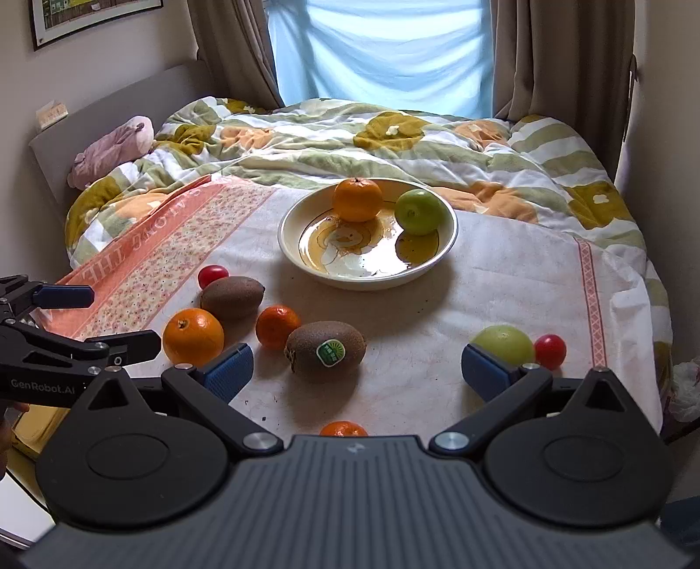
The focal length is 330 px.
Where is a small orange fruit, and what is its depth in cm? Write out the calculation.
Location: (358, 200)
Endpoints: (333, 199), (383, 199)
Span in pixels = 383 − 333 = 50 px
True span ≈ 6.0 cm
Distance from the camera = focal length × true span / span in pixels = 330 × 6.0 / 50 = 39.6 cm
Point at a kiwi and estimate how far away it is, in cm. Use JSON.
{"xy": [322, 350], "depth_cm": 23.3}
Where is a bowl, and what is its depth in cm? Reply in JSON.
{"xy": [295, 226], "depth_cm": 38.8}
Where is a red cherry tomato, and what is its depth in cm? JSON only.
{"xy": [550, 348], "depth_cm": 22.7}
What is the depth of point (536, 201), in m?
0.698
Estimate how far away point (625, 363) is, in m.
0.212
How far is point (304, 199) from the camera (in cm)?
40.5
